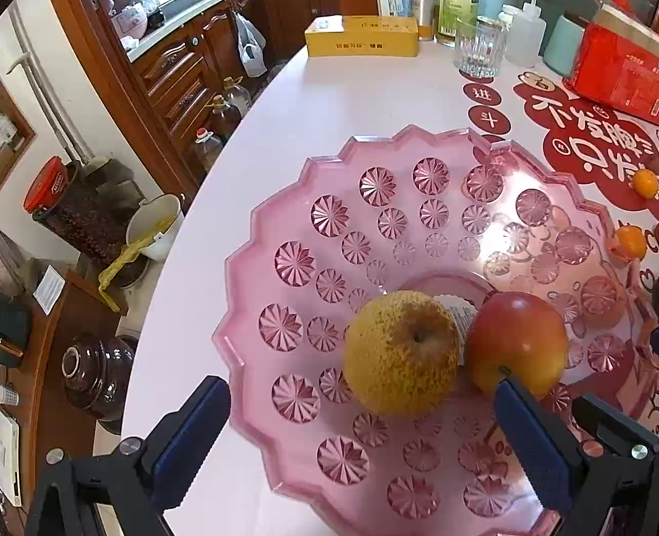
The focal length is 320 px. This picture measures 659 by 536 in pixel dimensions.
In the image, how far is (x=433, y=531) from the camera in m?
0.106

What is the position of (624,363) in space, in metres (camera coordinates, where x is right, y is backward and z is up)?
(0.189, -0.129, -0.058)

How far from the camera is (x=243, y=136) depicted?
1.168 ft

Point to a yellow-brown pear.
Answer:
(402, 353)

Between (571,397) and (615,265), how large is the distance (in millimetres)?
100

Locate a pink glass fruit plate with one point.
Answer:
[309,261]

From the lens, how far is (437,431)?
0.171 meters

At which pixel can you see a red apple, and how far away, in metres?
(517, 343), 0.147 metres

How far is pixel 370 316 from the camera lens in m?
0.165

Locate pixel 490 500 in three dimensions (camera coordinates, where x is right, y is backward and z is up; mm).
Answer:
(83, -117, -123)

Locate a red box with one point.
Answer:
[627,74]

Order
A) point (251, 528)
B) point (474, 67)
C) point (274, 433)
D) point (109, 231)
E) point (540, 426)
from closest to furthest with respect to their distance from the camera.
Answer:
point (540, 426)
point (274, 433)
point (251, 528)
point (474, 67)
point (109, 231)

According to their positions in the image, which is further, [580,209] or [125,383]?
[125,383]

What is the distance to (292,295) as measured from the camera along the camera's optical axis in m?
0.199

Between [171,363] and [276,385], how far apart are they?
0.405 ft

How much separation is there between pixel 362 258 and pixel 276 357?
3.80 inches

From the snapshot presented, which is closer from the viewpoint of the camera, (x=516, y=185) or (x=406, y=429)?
(x=406, y=429)

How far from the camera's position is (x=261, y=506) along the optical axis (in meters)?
0.171

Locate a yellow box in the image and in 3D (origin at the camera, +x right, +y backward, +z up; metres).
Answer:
(363,35), at (0.044, -0.409, 0.379)

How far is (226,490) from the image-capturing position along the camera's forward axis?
0.178m

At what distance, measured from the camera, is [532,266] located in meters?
0.208

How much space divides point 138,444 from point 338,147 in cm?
31.6
